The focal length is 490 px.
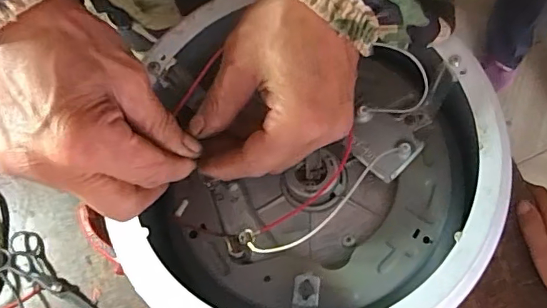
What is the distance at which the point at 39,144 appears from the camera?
24.6 cm

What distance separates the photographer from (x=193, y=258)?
0.35 m

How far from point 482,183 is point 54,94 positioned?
0.23 m

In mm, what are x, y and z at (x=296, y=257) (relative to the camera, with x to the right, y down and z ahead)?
(16, 71, 337)

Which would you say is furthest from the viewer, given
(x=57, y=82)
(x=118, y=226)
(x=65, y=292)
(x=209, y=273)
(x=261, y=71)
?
(x=65, y=292)

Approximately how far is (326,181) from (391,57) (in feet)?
0.35

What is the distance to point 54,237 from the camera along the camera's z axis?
1.693 feet

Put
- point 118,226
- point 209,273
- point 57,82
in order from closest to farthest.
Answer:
point 57,82 < point 118,226 < point 209,273

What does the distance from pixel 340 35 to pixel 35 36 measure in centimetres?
14.5

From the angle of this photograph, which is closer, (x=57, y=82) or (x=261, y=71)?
(x=57, y=82)

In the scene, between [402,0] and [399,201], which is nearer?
[402,0]

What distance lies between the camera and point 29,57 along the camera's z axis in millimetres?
244

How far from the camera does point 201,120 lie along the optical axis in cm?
30.3

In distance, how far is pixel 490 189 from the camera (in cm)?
27.5

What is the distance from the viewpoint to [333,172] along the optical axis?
0.34 metres

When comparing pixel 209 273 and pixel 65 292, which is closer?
pixel 209 273

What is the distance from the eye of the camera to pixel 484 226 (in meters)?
0.27

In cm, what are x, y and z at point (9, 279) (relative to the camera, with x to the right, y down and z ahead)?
(-24.6, 12.0, 50.5)

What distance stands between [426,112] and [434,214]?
73 mm

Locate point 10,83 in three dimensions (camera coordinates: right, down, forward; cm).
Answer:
(-11.9, -3.2, 24.9)

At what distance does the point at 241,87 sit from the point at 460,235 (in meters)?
0.15

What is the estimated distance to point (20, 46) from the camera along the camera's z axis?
0.806ft

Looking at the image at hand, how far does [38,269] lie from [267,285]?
28.2 centimetres
